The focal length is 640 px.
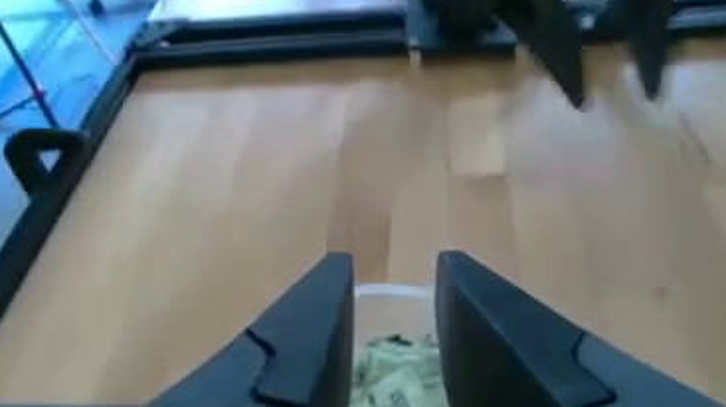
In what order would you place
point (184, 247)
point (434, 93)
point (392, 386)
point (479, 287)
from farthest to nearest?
point (434, 93), point (184, 247), point (392, 386), point (479, 287)

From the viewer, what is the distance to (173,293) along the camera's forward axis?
0.478 meters

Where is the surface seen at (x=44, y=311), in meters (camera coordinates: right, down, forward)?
(-0.242, 0.082, 0.478)

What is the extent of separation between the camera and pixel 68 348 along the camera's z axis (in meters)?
0.451

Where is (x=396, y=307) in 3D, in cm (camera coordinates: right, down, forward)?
(2.2, 7.0, 44.3)

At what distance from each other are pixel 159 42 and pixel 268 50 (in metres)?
0.139

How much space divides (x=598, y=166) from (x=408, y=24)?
0.269 metres

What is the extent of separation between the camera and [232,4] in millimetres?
767

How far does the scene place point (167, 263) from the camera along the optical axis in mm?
500

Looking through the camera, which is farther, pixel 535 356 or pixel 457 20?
pixel 457 20

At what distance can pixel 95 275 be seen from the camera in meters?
0.499

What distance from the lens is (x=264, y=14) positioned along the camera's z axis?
0.730 metres

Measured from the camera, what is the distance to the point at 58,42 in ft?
8.412

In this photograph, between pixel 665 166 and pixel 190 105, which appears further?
pixel 190 105

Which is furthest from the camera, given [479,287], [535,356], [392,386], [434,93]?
[434,93]

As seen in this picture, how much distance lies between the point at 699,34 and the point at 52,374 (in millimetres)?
647

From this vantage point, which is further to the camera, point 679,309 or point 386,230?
point 386,230

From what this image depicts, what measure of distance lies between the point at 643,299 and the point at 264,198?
0.975 feet

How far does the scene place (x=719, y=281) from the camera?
0.433 m

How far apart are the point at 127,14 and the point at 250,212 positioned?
250.4cm

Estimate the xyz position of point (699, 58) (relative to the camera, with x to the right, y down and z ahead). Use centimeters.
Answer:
(31.6, -13.8, 61.0)

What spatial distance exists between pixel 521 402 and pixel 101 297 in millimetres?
465

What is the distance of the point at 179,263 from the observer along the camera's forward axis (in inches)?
19.63
